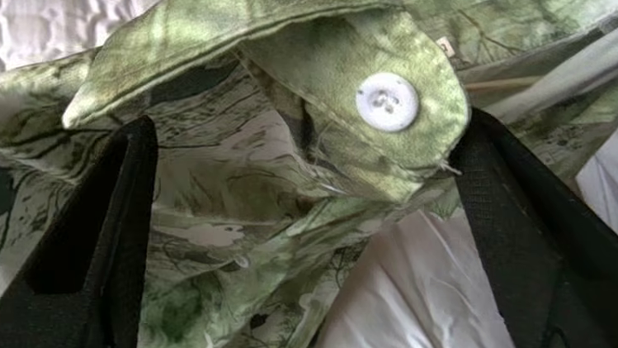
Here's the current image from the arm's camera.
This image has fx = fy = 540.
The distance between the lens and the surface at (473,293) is 31.0 inches.
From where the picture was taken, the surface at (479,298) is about 31.0 inches away.
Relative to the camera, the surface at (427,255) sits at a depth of 31.0 inches.
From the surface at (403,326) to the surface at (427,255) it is 4.5 inches.
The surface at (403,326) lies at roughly 28.5 inches from the camera.
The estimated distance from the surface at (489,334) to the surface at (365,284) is 7.5 inches.
